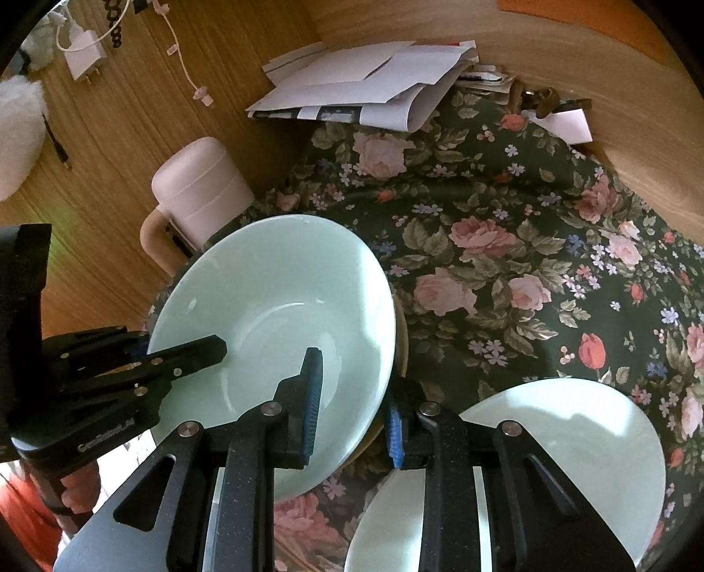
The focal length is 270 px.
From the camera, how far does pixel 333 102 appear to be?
0.165 meters

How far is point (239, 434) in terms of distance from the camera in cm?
6.5

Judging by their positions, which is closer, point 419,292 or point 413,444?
point 413,444

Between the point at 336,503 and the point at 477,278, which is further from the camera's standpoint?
the point at 477,278

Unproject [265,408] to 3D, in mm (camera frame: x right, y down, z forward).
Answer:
(-25, 37, 78)

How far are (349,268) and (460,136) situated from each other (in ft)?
0.526

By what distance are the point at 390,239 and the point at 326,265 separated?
11.1cm

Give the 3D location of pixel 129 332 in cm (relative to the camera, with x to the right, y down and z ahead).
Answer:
(-14.9, 2.8, 14.3)

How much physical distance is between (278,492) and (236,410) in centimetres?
8.3

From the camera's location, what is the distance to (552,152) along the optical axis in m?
0.158

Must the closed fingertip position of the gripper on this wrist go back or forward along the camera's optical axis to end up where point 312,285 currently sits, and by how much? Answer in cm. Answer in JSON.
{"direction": "forward", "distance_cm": 3.0}

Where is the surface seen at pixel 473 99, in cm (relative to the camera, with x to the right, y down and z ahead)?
(10.4, -15.5, 16.1)

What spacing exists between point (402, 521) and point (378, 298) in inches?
4.37

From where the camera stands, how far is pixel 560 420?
0.318 feet

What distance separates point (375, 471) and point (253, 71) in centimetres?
40.6

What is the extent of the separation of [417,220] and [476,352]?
0.134 meters

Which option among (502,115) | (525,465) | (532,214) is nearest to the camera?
(525,465)

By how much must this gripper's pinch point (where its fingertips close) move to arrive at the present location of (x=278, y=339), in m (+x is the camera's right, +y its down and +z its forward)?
(-0.042, -0.007, 0.035)

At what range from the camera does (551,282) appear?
0.552 ft

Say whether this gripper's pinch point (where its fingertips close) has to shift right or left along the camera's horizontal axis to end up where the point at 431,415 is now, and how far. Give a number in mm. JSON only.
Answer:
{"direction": "right", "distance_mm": 25}

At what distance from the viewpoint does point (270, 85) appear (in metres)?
0.259

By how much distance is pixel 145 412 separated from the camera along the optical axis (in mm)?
87

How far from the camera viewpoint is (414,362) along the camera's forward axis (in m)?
0.169

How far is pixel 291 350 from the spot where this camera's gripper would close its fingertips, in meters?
0.044

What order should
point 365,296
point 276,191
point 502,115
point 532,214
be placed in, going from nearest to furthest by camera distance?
1. point 365,296
2. point 502,115
3. point 532,214
4. point 276,191

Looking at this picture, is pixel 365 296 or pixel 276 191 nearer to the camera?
pixel 365 296

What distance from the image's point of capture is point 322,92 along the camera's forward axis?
7.27 inches
